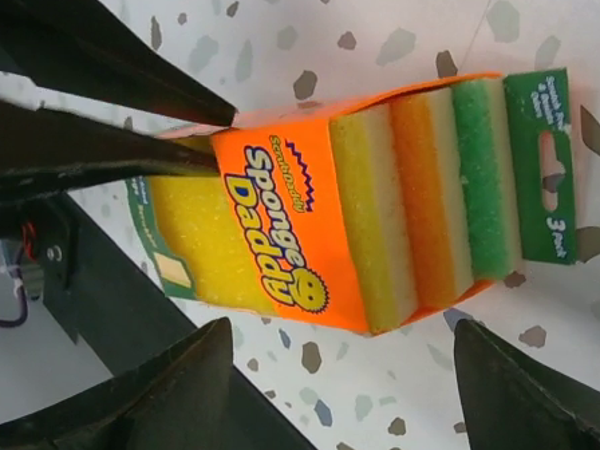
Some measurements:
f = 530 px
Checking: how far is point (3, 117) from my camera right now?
12 centimeters

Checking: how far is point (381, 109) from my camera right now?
16 centimeters

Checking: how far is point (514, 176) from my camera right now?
18 centimeters

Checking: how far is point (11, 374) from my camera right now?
62 centimeters

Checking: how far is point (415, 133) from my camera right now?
16 centimeters

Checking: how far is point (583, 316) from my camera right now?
18 centimeters

